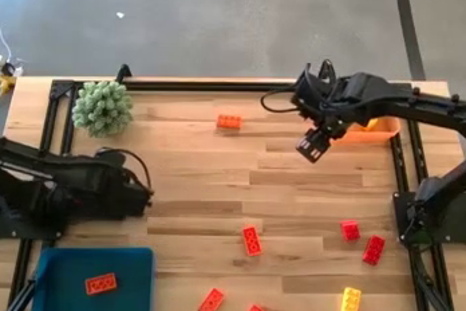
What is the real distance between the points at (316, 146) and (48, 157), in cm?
53.0
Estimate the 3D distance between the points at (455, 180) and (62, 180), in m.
0.720
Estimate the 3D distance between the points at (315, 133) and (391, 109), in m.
0.227
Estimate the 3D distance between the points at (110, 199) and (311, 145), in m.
0.427
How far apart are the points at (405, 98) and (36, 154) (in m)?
0.625
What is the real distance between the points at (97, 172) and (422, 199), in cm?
66.2
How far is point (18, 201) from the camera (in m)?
0.877
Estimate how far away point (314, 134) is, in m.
0.941
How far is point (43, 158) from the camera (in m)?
0.714
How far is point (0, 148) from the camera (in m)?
0.682
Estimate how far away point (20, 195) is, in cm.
87.5
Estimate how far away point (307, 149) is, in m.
0.908
